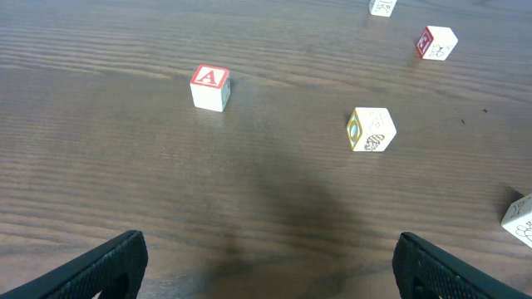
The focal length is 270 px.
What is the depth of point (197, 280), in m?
0.18
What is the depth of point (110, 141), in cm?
24.1
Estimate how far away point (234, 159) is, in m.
0.24
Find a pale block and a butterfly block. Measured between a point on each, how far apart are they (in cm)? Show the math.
Pale block: pixel (209, 82), depth ≈ 25.0 cm
Butterfly block: pixel (371, 131), depth ≈ 23.0 cm
Gap in the image plane ≈ 15.0 cm
Depth gap = 25.0 - 23.0 = 2.0 cm
Distance = √(gap in the image plane² + depth gap²) = √(15.0² + 2.0²) = 15.1 cm
